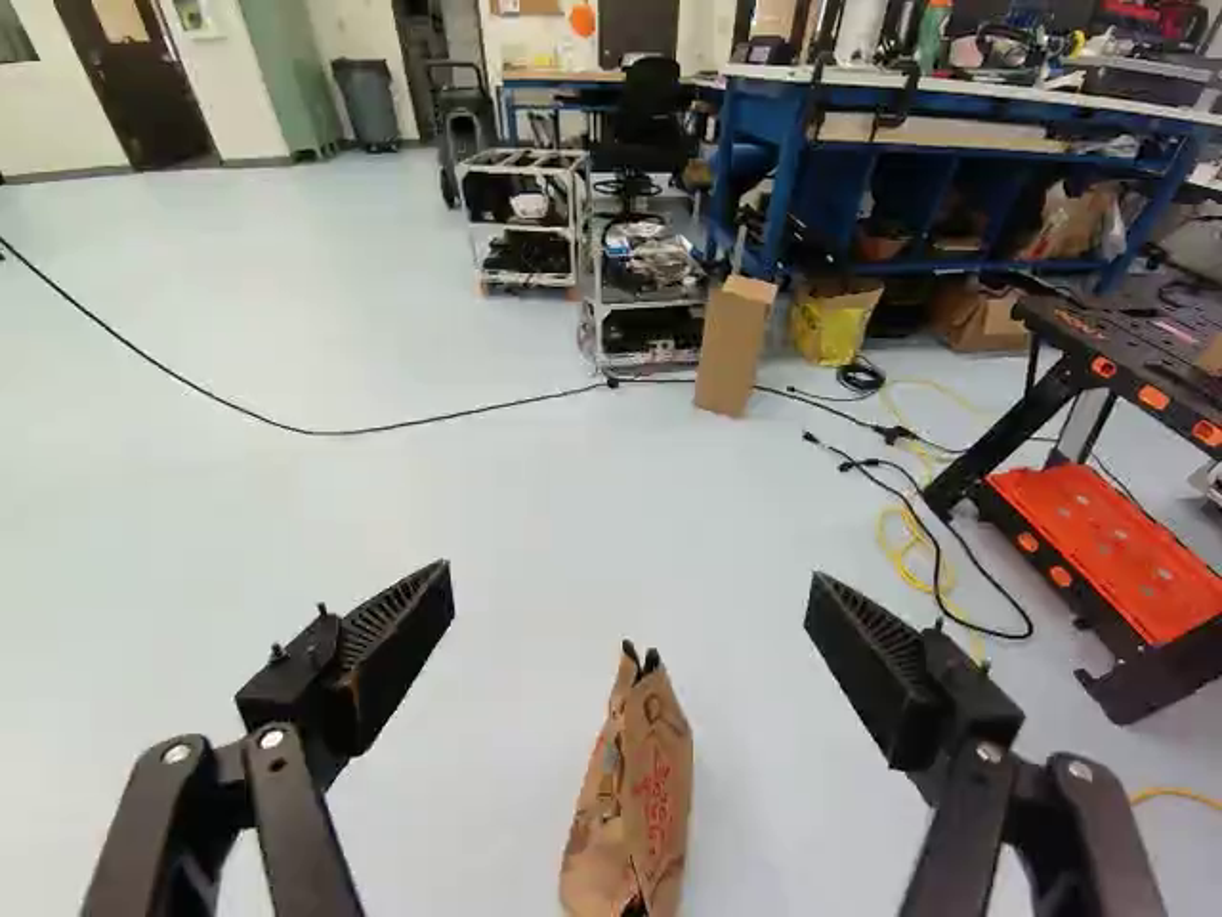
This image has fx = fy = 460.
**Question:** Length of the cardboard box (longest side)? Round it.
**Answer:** close to 0.5 meters

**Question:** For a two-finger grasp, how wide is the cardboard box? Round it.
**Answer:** I'd say 0.2 meters.

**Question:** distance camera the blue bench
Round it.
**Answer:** Depth: 1.5 meters.

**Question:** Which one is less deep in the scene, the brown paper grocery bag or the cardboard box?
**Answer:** The brown paper grocery bag sits closer.

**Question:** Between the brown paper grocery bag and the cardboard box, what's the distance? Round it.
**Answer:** Looks like 1.4 meters.

